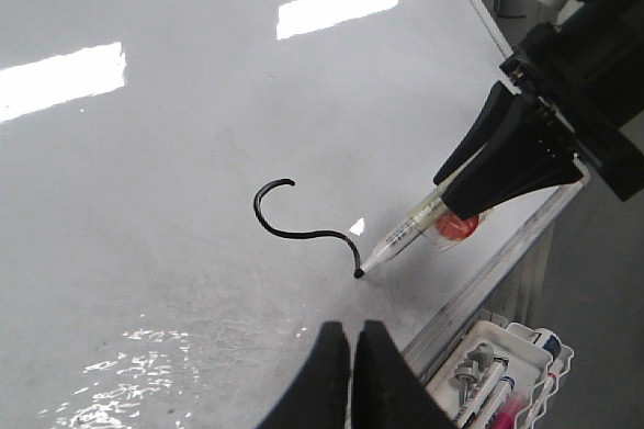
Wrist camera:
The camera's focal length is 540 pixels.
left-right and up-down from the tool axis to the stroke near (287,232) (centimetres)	3.6 to the left, 6.0 down
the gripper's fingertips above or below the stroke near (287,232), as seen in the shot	below
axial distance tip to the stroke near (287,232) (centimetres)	21.1
